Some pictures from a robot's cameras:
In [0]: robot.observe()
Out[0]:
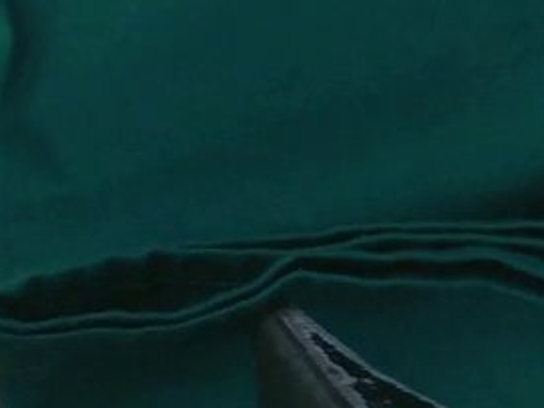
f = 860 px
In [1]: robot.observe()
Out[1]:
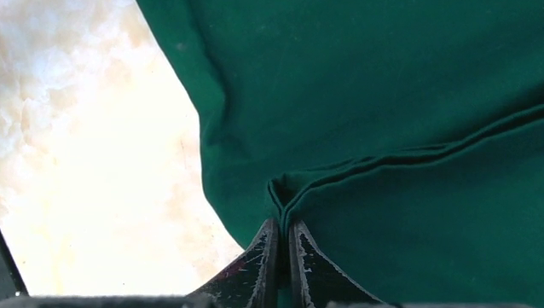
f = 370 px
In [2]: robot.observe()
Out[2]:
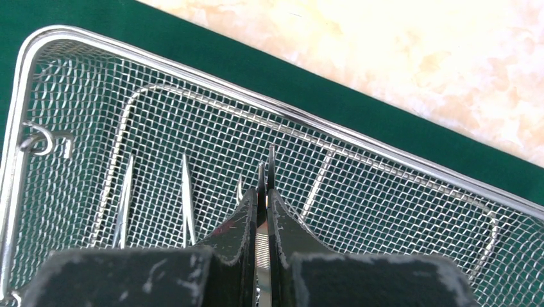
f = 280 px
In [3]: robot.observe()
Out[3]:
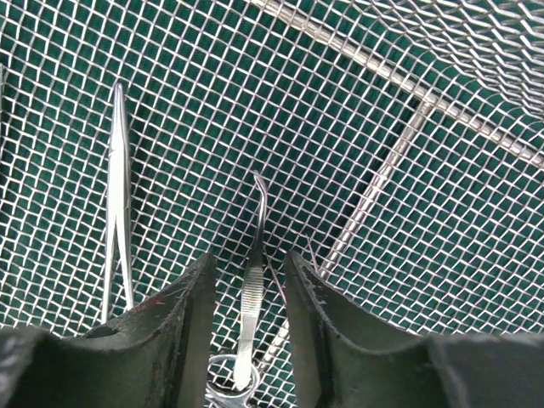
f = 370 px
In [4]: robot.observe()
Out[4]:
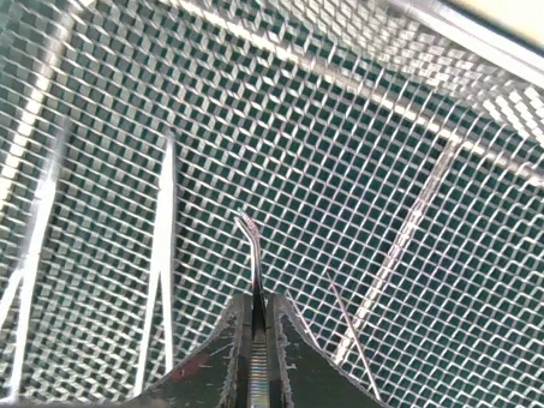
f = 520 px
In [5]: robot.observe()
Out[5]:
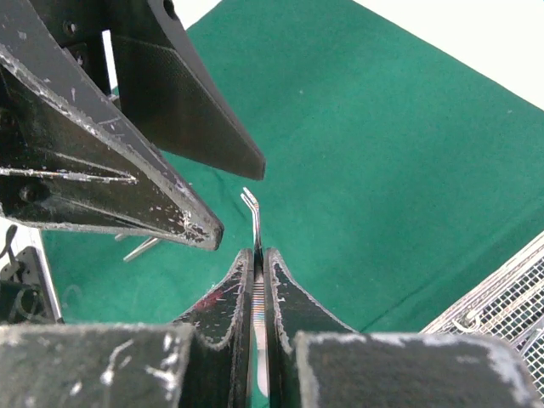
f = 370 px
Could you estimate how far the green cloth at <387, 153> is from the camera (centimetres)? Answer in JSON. {"answer_cm": 40.6}
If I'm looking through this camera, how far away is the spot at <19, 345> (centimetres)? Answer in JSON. {"answer_cm": 3.2}
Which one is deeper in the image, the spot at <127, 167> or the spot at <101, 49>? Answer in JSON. {"answer": "spot at <101, 49>"}
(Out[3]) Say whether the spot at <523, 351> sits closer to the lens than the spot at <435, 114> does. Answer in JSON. {"answer": true}
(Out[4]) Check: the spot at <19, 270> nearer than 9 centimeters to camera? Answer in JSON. {"answer": false}
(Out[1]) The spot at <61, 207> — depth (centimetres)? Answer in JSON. {"answer_cm": 27.8}
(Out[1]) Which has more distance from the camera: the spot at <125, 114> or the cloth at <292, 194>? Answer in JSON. {"answer": "spot at <125, 114>"}
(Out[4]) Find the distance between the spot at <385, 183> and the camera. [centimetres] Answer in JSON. {"answer_cm": 20.6}
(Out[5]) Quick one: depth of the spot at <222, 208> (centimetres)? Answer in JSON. {"answer_cm": 46.5}
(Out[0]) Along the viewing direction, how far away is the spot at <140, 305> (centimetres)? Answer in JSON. {"answer_cm": 17.5}
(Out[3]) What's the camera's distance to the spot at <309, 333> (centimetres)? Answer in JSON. {"answer_cm": 7.0}
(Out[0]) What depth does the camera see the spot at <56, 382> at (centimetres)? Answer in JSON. {"answer_cm": 16.4}
